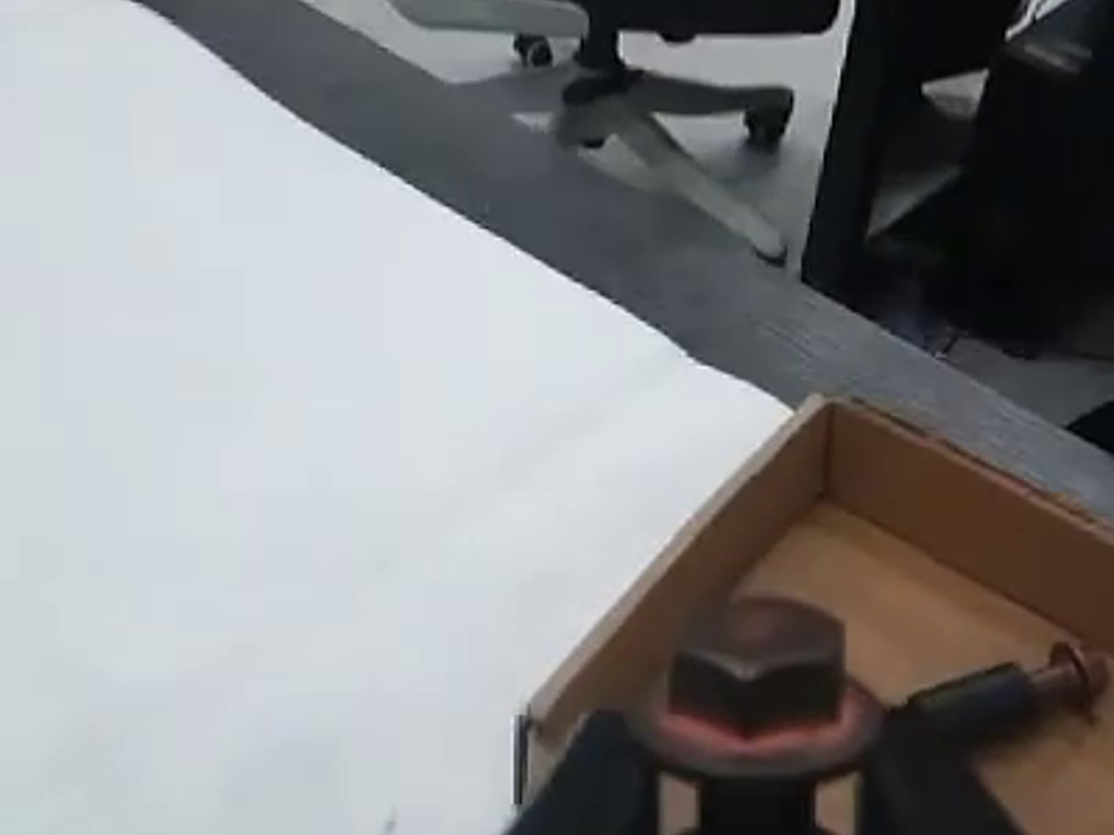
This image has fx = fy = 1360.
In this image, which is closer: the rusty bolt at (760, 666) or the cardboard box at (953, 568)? The rusty bolt.
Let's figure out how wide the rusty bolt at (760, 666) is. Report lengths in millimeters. Around 14 millimeters.
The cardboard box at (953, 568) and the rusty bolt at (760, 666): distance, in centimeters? Around 33.9 centimeters.
